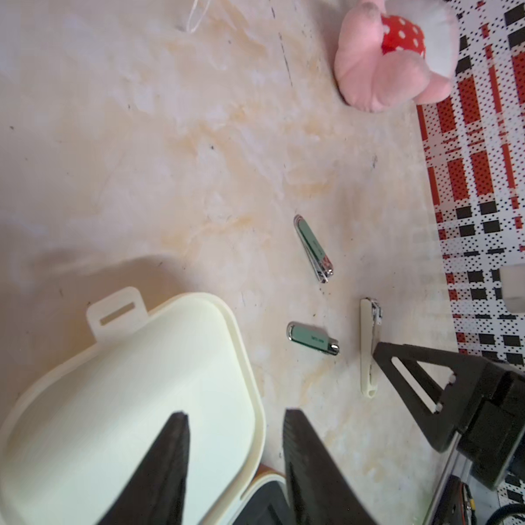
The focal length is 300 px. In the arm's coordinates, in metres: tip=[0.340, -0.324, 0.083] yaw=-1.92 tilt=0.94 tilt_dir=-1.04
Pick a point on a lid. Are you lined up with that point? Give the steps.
Lid: pixel (128, 409)
Spot straight below the gripper: (148, 393)
Offset right in the image ≈ -0.009 m
Offset up in the image ≈ -0.005 m
Image right, in the arm's axes = (cos(yaw), sin(yaw)) = (cos(-1.92), sin(-1.92)) = (-0.342, -0.940)
Image up, in the arm's axes = (-sin(yaw), cos(yaw)) = (0.940, -0.342)
Move = offset right × image right + offset up × image up = -0.009 × (-0.342, -0.940) + (-0.005) × (0.940, -0.342) = (-0.002, 0.010) m
New position = tip + move = (0.340, -0.324) + (-0.002, 0.010) = (0.338, -0.314) m
Length of the move = √((-0.002)² + 0.010²) = 0.010 m
Lined up (within 0.02 m)? 0.010 < 0.02, so yes
